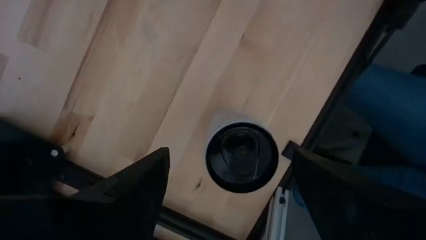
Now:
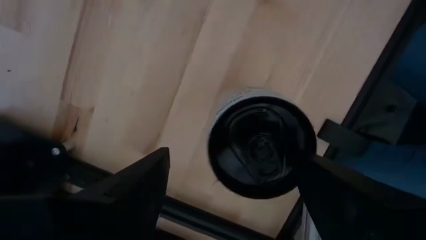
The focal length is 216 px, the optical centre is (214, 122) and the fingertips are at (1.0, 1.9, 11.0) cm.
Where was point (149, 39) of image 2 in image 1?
[149, 63]
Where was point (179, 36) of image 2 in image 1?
[174, 61]
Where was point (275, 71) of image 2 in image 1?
[250, 98]
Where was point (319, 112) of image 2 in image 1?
[284, 134]
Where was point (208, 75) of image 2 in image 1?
[196, 95]
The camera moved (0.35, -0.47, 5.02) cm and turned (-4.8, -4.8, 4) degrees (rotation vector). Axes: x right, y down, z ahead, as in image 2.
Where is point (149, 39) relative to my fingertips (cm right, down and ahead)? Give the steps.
In image 1: (149, 63)
Lens distortion: small
With the camera's turn undone = (149, 63) rotated by (4.8, 4.8, -4) degrees = (162, 49)
Shift in x = 162 - 149 = 13 px
Pixels from centre = 162 - 214 = -52 px
Depth = (focal length * move right - pixels from centre * move ahead) / shift = (216 * 0.35 - (-52) * 5.02) / 13 = (75.6 - (-261.04)) / 13 = 336.64 / 13 = 25.9 cm
Right of the camera = (x - centre x) * depth / focal length = (149 - 214) * 25.9 / 216 = -7.8 cm
Down from the camera = (y - centre y) * depth / focal length = (39 - 122) * 25.9 / 216 = -10.0 cm
Offset = (right, down, depth) - fingertips = (-7.8, -10.0, 25.9) - (1.0, 1.9, 11.0) = (-8.8, -11.9, 14.9) cm
Between the fingers? no
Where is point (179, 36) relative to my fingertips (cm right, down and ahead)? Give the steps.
In image 1: (174, 61)
Lens distortion: small, but the point shifts too little to triangulate reliably
Depth by eye: about 24.9 cm
Right of the camera = (x - centre x) * depth / focal length = (179 - 214) * 24.9 / 216 = -4.0 cm
Down from the camera = (y - centre y) * depth / focal length = (36 - 122) * 24.9 / 216 = -9.9 cm
Offset = (right, down, depth) - fingertips = (-4.0, -9.9, 24.9) - (1.0, 1.9, 11.0) = (-5.0, -11.8, 13.9) cm
Between the fingers? no
